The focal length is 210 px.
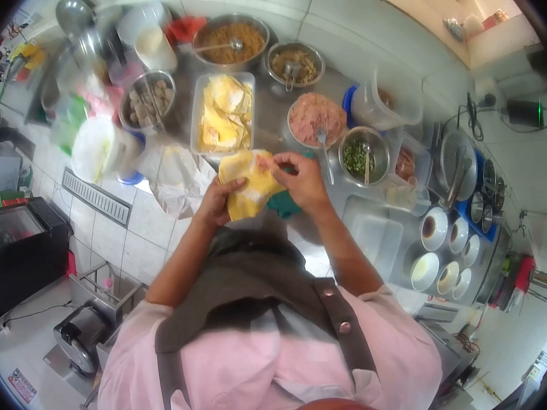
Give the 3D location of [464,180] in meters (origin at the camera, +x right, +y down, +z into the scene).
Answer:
(0.615, -0.082, 0.462)

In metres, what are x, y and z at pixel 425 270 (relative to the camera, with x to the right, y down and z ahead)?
(0.590, 0.251, 0.631)

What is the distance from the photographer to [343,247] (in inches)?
14.63

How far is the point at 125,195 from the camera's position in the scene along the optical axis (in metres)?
1.47

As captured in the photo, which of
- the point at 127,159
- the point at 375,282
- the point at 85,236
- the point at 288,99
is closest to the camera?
the point at 375,282

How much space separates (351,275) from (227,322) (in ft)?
0.87

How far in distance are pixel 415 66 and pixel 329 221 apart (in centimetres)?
56.6

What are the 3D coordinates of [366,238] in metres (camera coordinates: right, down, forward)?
(0.298, 0.106, 0.621)

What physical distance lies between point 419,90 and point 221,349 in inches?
29.43

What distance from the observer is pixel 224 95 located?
0.53 meters

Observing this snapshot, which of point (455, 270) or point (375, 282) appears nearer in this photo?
point (375, 282)

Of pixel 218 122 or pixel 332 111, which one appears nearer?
pixel 332 111

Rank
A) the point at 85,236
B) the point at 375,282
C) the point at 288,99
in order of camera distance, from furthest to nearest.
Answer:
the point at 85,236
the point at 288,99
the point at 375,282

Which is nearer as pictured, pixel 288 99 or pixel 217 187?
pixel 217 187

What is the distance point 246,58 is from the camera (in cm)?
47.5

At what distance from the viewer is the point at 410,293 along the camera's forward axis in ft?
5.23

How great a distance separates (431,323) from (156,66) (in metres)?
3.37

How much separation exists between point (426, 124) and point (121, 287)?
261.3cm

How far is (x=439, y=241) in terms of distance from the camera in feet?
2.02

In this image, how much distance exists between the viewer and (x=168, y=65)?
1.516 ft

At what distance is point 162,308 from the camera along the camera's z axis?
0.976ft

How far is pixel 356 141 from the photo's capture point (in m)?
0.60

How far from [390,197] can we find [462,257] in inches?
21.62
